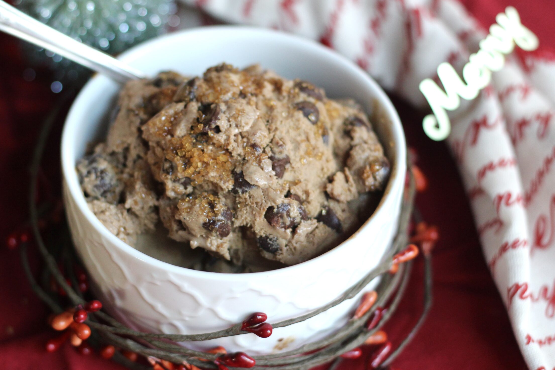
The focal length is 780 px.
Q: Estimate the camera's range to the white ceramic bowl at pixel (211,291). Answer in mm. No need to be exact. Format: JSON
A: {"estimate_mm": 221}
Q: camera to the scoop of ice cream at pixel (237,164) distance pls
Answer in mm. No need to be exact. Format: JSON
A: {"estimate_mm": 230}
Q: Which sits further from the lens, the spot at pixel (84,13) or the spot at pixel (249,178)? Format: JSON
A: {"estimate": "spot at pixel (84,13)"}
